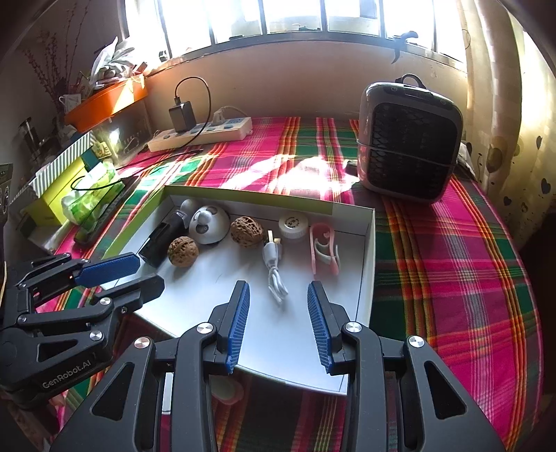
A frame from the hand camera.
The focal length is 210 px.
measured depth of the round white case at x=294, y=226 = 7 inches.
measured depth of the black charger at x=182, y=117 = 15 inches.
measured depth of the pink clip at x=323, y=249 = 7 inches.
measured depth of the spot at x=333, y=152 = 13 inches.
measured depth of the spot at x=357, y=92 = 16 inches.
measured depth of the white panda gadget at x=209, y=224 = 8 inches.
